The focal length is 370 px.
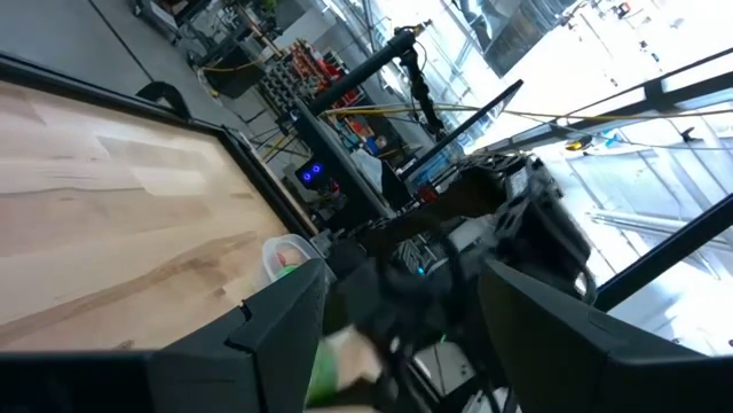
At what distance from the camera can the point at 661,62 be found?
2746 mm

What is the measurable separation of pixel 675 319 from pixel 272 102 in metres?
4.83

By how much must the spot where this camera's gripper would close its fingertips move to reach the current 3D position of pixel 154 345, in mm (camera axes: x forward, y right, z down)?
(188, -185, 91)

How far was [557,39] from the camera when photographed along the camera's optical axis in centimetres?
340.5

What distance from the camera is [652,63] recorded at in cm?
277.7

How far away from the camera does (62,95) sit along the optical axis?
0.41 meters

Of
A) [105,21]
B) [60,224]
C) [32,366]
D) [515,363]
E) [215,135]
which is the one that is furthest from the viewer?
[105,21]

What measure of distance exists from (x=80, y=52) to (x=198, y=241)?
2.67m

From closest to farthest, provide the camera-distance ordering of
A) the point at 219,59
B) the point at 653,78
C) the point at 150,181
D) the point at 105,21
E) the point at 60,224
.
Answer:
the point at 60,224 → the point at 150,181 → the point at 653,78 → the point at 105,21 → the point at 219,59

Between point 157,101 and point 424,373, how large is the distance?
2.414ft

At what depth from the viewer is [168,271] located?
0.37 metres

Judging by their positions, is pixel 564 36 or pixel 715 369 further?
pixel 564 36

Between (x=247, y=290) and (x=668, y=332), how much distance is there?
14.219 ft

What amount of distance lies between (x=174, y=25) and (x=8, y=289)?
4.32 m

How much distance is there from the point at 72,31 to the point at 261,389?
3.27m

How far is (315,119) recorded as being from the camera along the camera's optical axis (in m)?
1.17

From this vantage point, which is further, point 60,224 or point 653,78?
point 653,78

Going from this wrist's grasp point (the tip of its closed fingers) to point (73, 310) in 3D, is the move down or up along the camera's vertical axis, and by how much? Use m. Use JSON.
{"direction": "down", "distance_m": 0.052}

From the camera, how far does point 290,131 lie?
1216 millimetres

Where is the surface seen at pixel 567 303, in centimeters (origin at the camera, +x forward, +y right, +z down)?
(7.6, 4.1, 1.9)

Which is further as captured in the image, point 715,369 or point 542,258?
point 542,258

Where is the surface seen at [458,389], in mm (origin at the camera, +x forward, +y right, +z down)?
(776, 187, 377)

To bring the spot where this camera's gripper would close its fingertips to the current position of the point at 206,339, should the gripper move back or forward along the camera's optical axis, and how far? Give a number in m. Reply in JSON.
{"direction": "back", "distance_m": 0.049}

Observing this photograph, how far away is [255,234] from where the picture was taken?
2.002 ft

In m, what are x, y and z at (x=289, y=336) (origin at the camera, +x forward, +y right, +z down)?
(0.073, -0.016, 0.025)

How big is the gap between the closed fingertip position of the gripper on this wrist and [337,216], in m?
1.02

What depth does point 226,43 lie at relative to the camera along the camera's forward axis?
3895 mm
